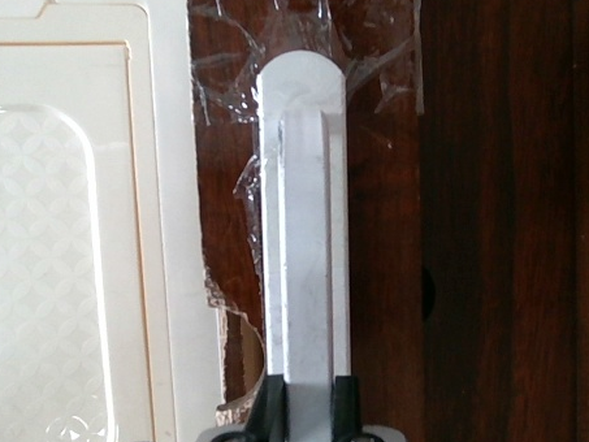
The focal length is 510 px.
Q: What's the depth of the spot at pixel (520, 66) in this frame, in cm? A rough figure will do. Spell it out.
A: twenty-six centimetres
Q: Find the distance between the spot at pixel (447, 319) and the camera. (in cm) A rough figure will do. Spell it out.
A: twenty-seven centimetres
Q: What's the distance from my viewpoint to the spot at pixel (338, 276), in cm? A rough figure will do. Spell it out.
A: sixteen centimetres
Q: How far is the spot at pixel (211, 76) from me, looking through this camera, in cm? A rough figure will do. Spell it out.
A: eighteen centimetres
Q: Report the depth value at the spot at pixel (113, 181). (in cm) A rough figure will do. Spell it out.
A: twenty-seven centimetres
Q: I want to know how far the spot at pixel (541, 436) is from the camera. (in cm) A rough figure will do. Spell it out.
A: twenty-eight centimetres
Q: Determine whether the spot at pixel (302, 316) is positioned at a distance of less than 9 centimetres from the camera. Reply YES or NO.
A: NO
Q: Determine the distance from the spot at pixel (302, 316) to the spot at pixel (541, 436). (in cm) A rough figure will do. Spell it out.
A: twenty-one centimetres
